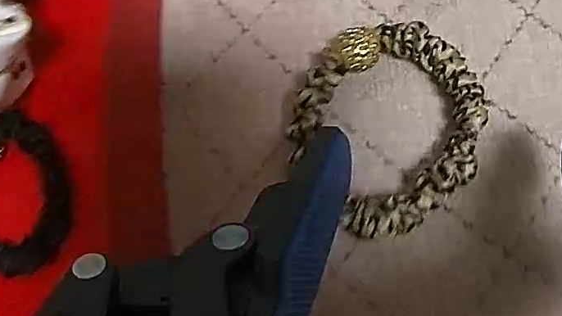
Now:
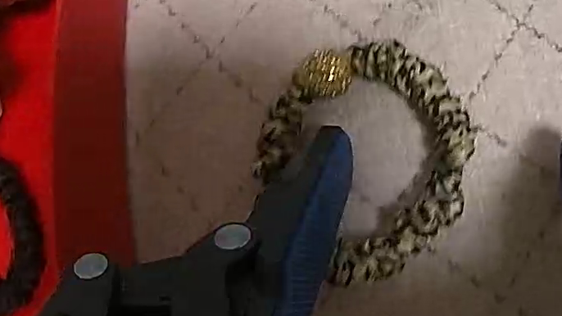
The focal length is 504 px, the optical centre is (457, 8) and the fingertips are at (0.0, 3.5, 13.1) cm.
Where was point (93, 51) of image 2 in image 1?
[132, 21]
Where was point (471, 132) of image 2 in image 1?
[485, 104]
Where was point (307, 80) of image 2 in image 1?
[340, 54]
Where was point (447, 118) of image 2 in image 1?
[465, 91]
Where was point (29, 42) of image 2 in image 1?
[65, 10]
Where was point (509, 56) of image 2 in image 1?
[518, 43]
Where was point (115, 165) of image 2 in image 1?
[150, 128]
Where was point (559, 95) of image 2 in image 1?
out of view
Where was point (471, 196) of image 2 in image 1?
[484, 161]
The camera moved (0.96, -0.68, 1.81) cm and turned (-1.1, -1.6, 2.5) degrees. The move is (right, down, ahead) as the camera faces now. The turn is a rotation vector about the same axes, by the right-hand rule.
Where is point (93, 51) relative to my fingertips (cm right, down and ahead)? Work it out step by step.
Match in image 1: (132, 21)
Lens distortion: too large to triangulate
Depth ≈ 11.4 cm
Right of the camera ≈ -10.2 cm
Down from the camera ≈ 1.2 cm
From the fingertips = (right, down, depth) − fingertips = (-10.2, 1.2, 11.4) − (0.0, 3.5, 13.1) = (-10.2, -2.3, -1.7) cm
Between the fingers? no
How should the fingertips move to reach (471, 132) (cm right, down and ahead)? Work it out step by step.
Match in image 1: (485, 104)
Lens distortion: small
With the camera's turn undone = (485, 104) rotated by (1.1, 1.6, -2.5) degrees = (503, 93)
Parallax in y = 93 − 132 = -39 px
Pixels from centre = 93 − 8 = 85 px
Depth = (focal length × move down − pixels from centre × move ahead) / parallax = (504 × (-0.68) − 85 × 1.81) / (-39) = (-342.72 − 153.85) / (-39) = -496.57 / (-39) = 12.7 cm
Right of the camera = (x − centre x) × depth / focal length = (471 − 457) × 12.7 / 504 = 0.4 cm
Down from the camera = (y − centre y) × depth / focal length = (132 − 8) × 12.7 / 504 = 3.1 cm
From the fingertips = (right, down, depth) − fingertips = (0.4, 3.1, 12.7) − (0.0, 3.5, 13.1) = (0.4, -0.4, -0.4) cm
Between the fingers? yes
